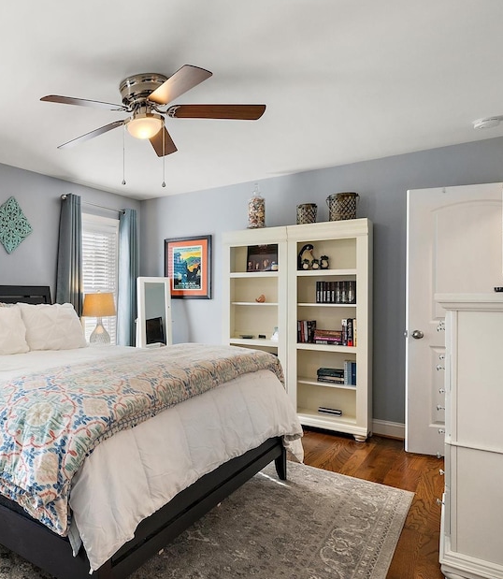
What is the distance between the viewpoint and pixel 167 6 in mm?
1735

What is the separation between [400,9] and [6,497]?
263cm

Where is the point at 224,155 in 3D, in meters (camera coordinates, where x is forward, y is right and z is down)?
(3.56, -0.23, -1.17)

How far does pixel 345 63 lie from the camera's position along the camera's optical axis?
7.01 feet

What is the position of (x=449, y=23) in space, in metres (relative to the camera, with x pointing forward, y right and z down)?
(1.82, 0.90, -1.20)

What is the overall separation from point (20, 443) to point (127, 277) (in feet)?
11.6

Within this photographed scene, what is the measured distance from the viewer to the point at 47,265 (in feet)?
13.6

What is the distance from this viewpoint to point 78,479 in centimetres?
136

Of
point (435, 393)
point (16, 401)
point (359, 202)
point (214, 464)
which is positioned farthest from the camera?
point (359, 202)

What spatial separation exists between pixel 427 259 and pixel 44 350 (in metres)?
3.10

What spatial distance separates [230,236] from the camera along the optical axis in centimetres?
414

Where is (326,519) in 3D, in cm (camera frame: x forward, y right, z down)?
(215, 42, 128)

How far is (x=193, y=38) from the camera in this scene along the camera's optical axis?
76.5 inches

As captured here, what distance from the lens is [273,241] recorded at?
3.87m

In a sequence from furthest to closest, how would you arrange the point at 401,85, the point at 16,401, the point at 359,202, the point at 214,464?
the point at 359,202 > the point at 401,85 > the point at 214,464 > the point at 16,401

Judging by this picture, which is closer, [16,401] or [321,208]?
[16,401]

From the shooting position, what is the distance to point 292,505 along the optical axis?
229cm

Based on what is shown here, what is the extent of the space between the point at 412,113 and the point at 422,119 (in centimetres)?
13

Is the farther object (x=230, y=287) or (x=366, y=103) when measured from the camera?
(x=230, y=287)

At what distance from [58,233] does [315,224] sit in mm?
2672

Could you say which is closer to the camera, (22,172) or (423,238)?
(423,238)

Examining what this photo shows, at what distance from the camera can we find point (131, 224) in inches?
195

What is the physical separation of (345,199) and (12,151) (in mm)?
2864
